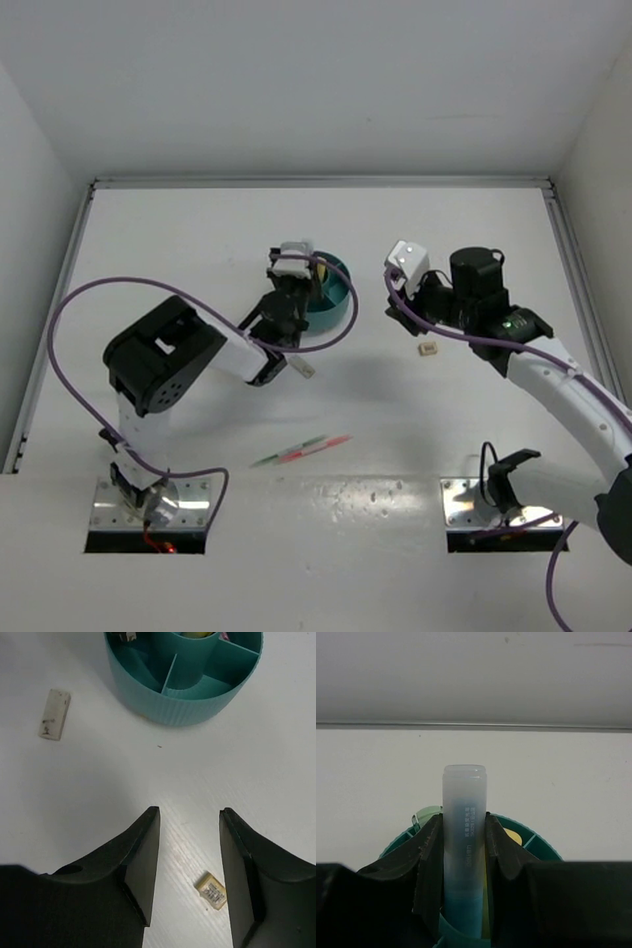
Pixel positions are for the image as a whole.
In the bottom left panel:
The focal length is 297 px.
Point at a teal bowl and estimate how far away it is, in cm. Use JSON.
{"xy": [189, 708], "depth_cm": 27.4}
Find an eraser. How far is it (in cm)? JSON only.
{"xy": [211, 892], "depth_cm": 31.6}
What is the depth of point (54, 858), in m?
0.30
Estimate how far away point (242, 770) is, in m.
0.35
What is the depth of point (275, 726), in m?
0.37
